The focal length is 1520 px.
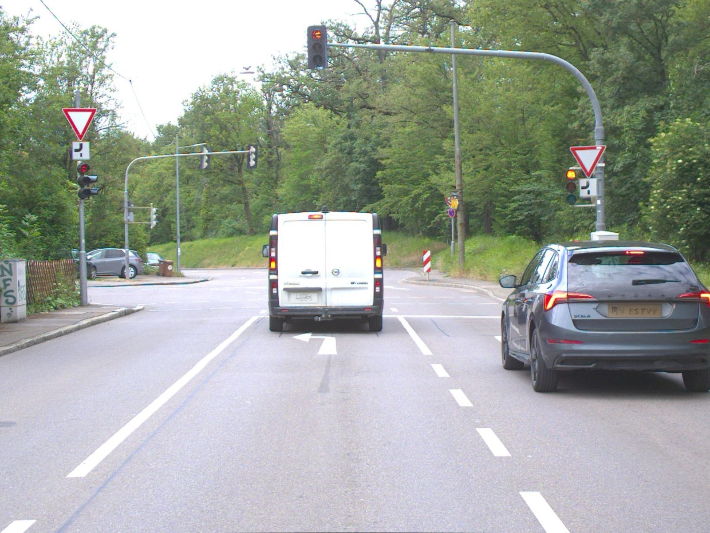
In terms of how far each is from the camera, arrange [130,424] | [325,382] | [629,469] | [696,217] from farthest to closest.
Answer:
[696,217]
[325,382]
[130,424]
[629,469]

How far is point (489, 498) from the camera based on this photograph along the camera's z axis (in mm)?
9260

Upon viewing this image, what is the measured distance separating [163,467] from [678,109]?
3390 centimetres

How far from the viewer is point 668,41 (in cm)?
4329

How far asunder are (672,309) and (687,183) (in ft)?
84.1

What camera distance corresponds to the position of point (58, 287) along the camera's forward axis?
103 ft

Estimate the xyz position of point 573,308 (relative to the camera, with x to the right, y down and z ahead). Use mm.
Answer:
(2007, 385, 13948)

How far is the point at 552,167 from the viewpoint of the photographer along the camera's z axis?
6128cm

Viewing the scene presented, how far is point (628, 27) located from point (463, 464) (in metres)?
33.7

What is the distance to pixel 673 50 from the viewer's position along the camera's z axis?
143 feet

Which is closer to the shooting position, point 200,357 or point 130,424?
point 130,424

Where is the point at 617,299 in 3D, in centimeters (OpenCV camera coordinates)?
(236, 29, 1371)

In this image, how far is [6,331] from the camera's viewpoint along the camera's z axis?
26.1 m

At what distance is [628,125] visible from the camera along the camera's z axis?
42835 millimetres

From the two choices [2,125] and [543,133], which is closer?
[2,125]

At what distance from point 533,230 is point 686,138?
23.4 metres

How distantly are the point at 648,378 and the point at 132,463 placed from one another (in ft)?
17.4

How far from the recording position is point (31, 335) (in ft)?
83.6

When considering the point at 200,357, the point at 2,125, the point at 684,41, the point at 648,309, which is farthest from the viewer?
the point at 684,41

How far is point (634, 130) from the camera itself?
138 ft

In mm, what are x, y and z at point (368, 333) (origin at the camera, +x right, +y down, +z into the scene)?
(222, 1112, 25413)

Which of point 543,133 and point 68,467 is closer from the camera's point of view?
point 68,467

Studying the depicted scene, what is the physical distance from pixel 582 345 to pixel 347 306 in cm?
1059
